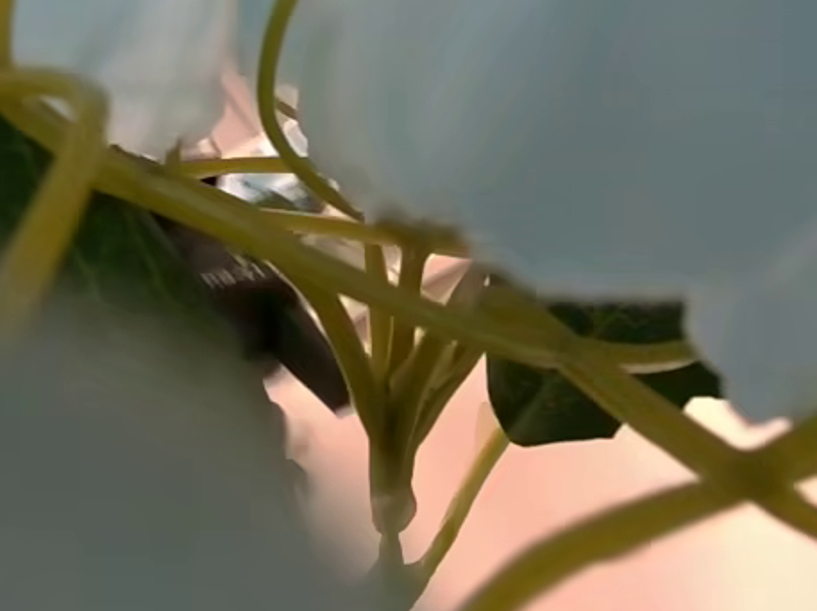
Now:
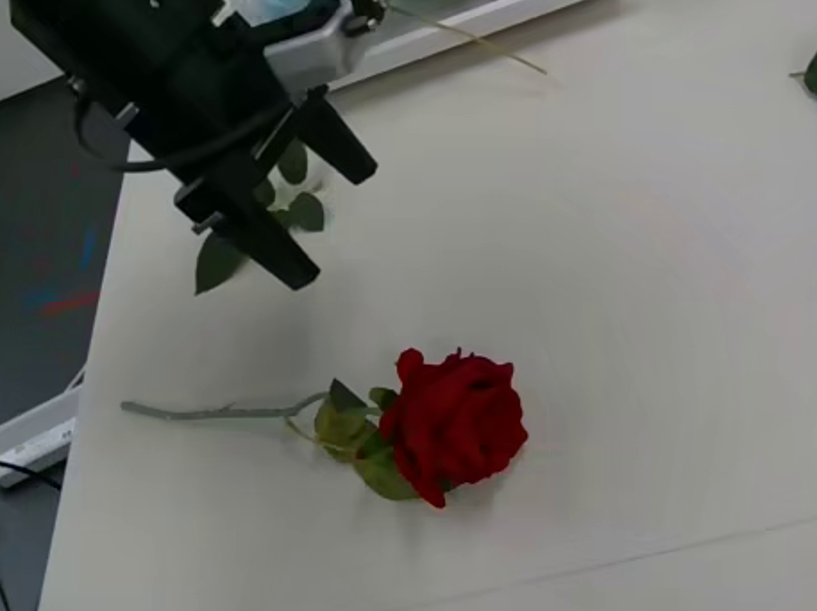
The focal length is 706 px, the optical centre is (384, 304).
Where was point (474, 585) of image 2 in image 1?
out of view
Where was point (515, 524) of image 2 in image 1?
out of view
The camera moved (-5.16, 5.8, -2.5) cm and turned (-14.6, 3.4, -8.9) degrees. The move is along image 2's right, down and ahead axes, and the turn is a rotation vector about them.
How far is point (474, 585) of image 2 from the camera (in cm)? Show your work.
Same point in image 1: out of view, so can't triangulate
Depth by eye ≈ 37.0 cm
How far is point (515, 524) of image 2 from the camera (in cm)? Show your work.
Same point in image 1: out of view, so can't triangulate
Depth by eye ≈ 38.1 cm
